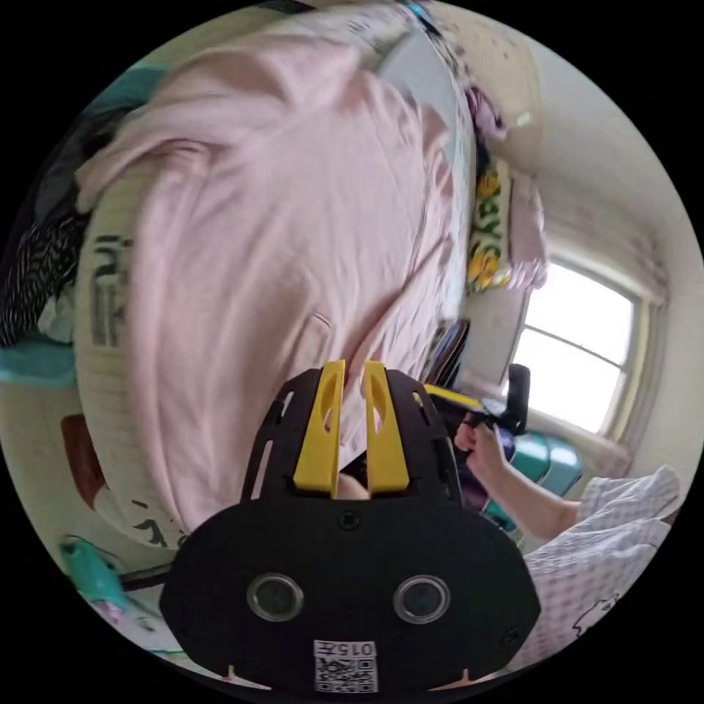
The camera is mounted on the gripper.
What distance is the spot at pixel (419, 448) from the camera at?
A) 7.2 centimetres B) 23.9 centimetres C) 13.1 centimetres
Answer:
A) 7.2 centimetres
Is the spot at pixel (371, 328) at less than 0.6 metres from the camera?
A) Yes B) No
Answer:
A) Yes
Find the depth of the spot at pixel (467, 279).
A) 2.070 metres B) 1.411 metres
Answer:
B) 1.411 metres
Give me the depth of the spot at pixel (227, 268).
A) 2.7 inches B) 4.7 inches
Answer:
B) 4.7 inches
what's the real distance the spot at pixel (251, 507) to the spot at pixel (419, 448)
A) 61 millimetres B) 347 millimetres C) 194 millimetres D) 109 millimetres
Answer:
A) 61 millimetres
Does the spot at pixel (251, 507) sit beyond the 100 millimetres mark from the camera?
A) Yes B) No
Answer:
B) No
